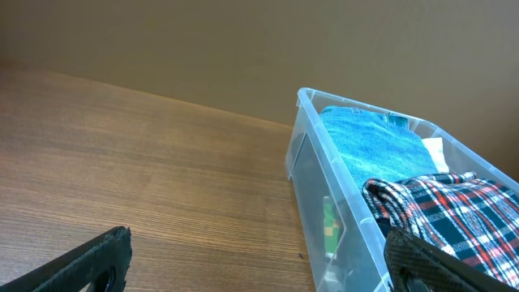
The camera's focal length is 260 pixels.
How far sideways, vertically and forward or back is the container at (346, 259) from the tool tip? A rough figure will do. Right by 3 in / down by 4 in / forward by 3 in
